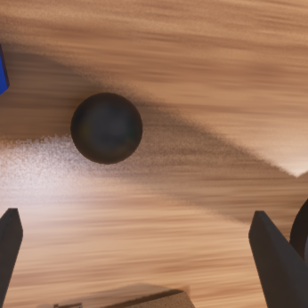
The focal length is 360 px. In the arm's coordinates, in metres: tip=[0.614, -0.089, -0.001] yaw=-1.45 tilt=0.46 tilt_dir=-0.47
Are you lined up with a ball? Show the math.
Ball: pixel (106, 128)
Going straight down, the gripper lands at: (98, 156)
Gap right in the image ~ 0.003 m
Gap up in the image ~ 0.016 m
Image right, in the arm's axes = (cos(yaw), sin(yaw)) = (cos(-1.45), sin(-1.45)) = (0.121, -0.993)
Image up, in the arm's axes = (-sin(yaw), cos(yaw)) = (0.993, 0.121)
Move = gap right * image right + gap up * image up = 0.003 * (0.121, -0.993) + 0.016 * (0.993, 0.121) = (0.016, -0.001) m
New position = tip + move = (0.614, -0.089) + (0.016, -0.001) = (0.630, -0.090) m
Distance to move = sqrt(0.016**2 + (-0.001)**2) = 0.016 m
Lined up (within 0.02 m)? 0.016 < 0.02, so yes
